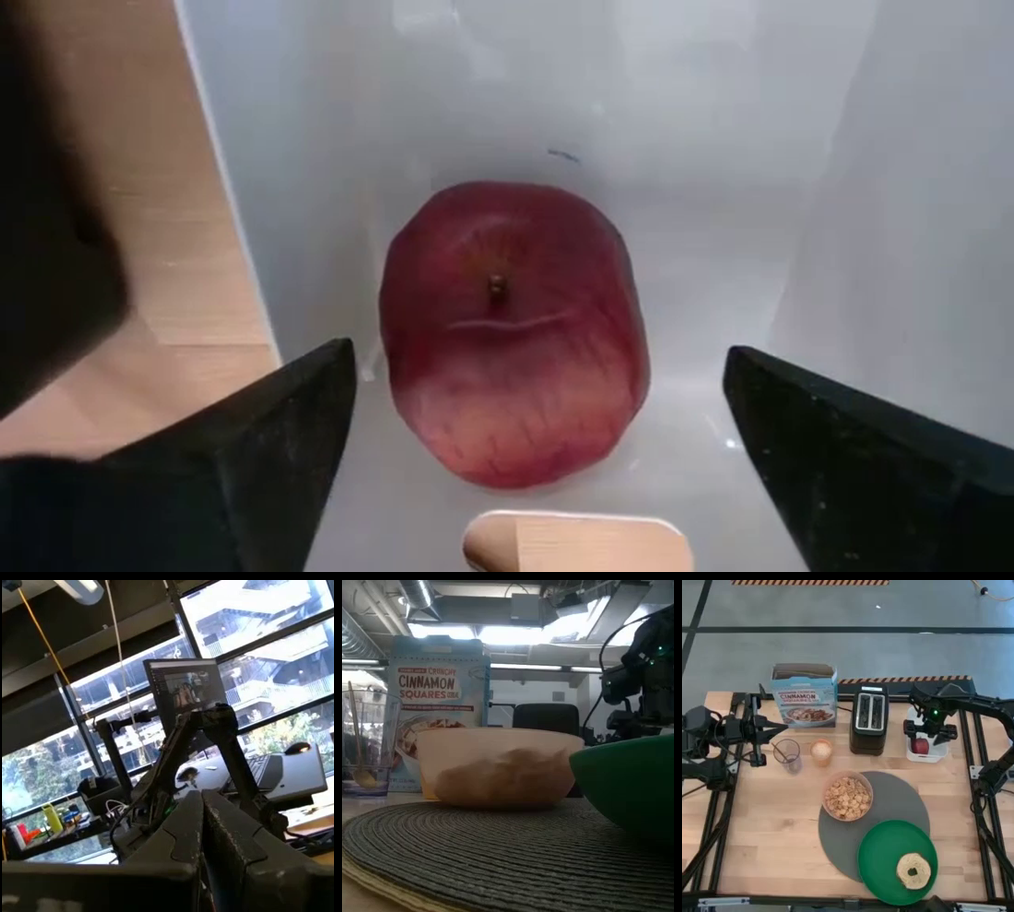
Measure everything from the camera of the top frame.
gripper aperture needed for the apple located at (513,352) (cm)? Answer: 5.6 centimetres
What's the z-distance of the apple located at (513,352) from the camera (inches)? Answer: Around 4.0 inches.
